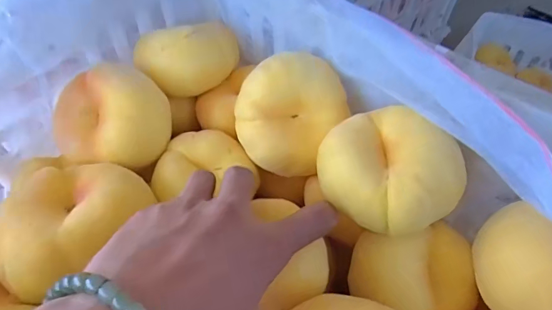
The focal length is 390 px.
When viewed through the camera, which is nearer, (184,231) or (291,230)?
(184,231)

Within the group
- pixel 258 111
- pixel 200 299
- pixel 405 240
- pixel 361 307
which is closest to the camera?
pixel 200 299

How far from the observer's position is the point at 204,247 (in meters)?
0.16

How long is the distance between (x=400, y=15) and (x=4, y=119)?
0.55 m

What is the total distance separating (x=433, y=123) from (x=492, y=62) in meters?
0.61

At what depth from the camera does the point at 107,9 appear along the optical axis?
297mm

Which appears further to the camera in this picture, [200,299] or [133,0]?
[133,0]

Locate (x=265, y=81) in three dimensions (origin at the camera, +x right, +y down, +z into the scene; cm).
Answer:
(-0.7, -4.9, 26.0)

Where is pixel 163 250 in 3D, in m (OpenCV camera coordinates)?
(-0.044, 0.037, 0.153)

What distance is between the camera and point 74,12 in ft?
0.91

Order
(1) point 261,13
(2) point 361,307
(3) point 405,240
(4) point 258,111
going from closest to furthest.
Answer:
(2) point 361,307 < (3) point 405,240 < (4) point 258,111 < (1) point 261,13

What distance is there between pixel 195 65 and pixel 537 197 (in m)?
0.23

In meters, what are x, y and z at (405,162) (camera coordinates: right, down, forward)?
(0.070, 0.004, 0.211)

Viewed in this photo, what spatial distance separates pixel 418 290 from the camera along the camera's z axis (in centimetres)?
22.4

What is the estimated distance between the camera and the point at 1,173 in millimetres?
299

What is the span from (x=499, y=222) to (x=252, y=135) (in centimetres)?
15.7

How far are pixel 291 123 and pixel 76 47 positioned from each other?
16.8 cm

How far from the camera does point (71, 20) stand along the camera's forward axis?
0.28 metres

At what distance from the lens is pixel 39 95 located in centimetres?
27.8

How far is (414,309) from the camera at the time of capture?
0.731ft

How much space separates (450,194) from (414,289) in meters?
0.06

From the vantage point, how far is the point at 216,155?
28.2cm

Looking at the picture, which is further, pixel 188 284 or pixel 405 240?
pixel 405 240
